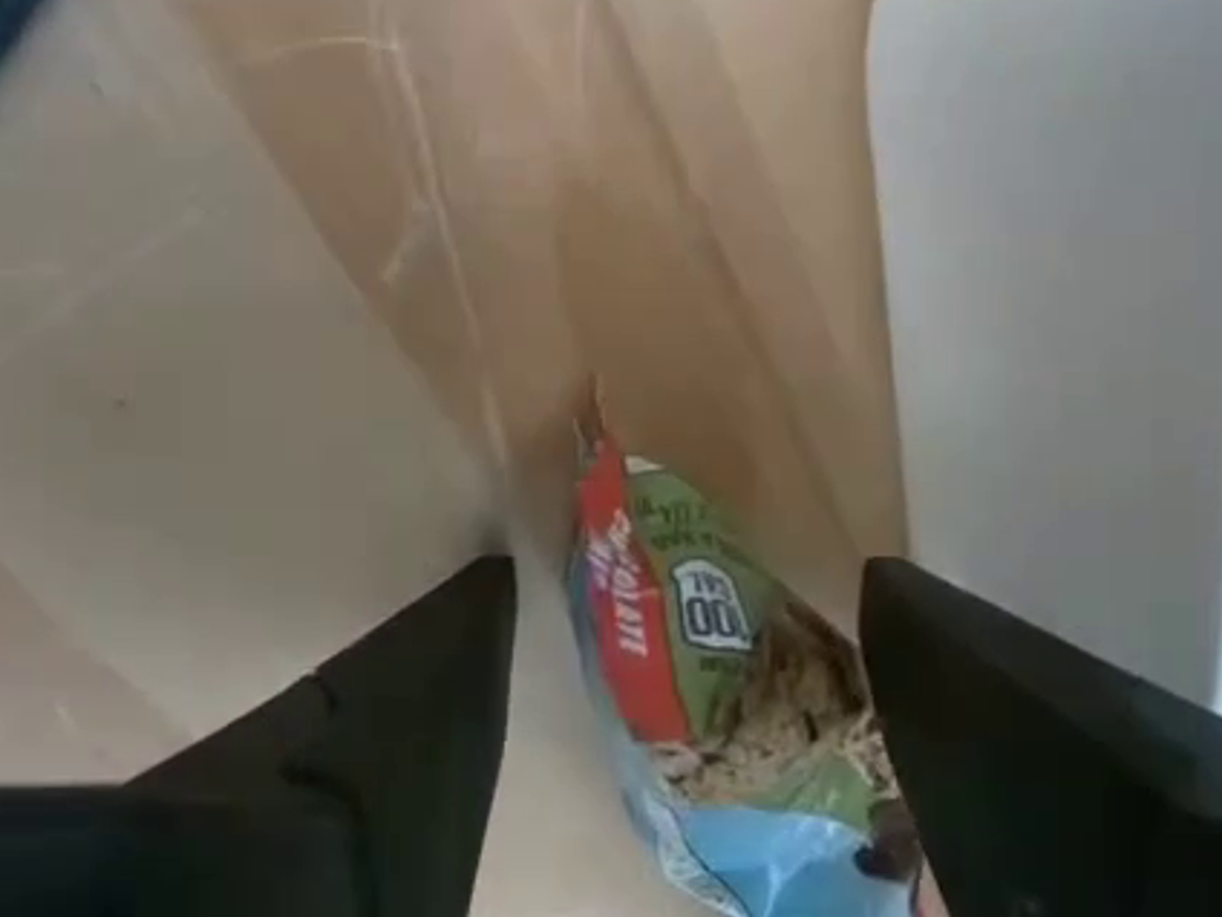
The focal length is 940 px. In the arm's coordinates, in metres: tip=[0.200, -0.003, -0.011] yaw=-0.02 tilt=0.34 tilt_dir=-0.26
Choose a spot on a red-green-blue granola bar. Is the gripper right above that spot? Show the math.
Red-green-blue granola bar: at (704, 667)
Spot straight below the gripper: (688, 595)
Error right in the picture ~ -0.001 m
Error up in the picture ~ -0.005 m
Picture right, in the arm's axes = (cos(yaw), sin(yaw)) = (cos(-0.02), sin(-0.02)) = (1.000, -0.020)
Picture up, in the arm's axes = (-sin(yaw), cos(yaw)) = (0.020, 1.000)
Move = error right * picture right + error up * picture up = -0.001 * (1.000, -0.020) + (-0.005) * (0.020, 1.000) = (-0.001, -0.005) m
Target = tip + move = (0.200, -0.003) + (-0.001, -0.005) = (0.199, -0.008) m
Distance to move = sqrt((-0.001)**2 + (-0.005)**2) = 0.005 m
Lined up (within 0.02 m)? 0.005 < 0.02, so yes
